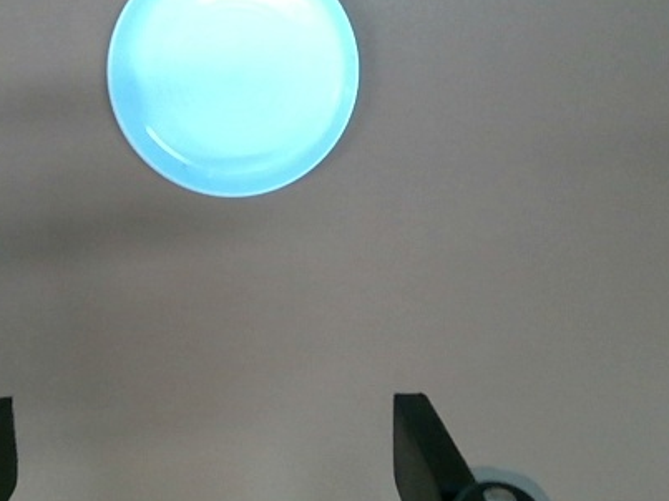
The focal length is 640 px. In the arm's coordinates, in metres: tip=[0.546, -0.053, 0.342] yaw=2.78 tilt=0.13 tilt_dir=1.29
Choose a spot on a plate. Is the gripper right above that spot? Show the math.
Plate: at (234, 72)
Where the gripper would land: (222, 142)
Gap right in the image ≈ 0.010 m
Gap up in the image ≈ 0.054 m
Image right, in the arm's axes = (cos(yaw), sin(yaw)) = (cos(2.78), sin(2.78)) = (-0.935, 0.354)
Image up, in the arm's axes = (-sin(yaw), cos(yaw)) = (-0.354, -0.935)
Move = gap right · image right + gap up · image up = 0.010 · (-0.935, 0.354) + 0.054 · (-0.354, -0.935) = (-0.028, -0.047) m
Goal = tip + move = (0.546, -0.053) + (-0.028, -0.047) = (0.518, -0.100) m
Length of the move = √((-0.028)² + (-0.047)²) = 0.055 m
Lined up (within 0.02 m)? 0.055 ≥ 0.02, so no
